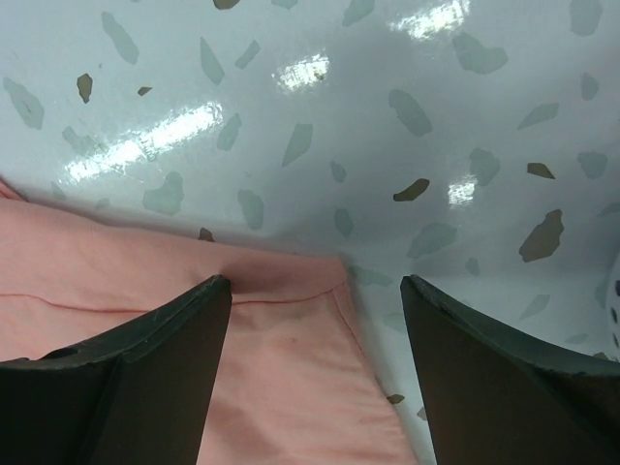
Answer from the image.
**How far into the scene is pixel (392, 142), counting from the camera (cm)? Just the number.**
13.7

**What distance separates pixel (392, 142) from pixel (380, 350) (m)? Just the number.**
0.093

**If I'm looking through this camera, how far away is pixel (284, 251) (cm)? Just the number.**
16.0

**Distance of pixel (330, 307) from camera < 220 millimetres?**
Yep.

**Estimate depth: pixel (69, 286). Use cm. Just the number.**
16.7

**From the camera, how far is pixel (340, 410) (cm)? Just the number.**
19.2

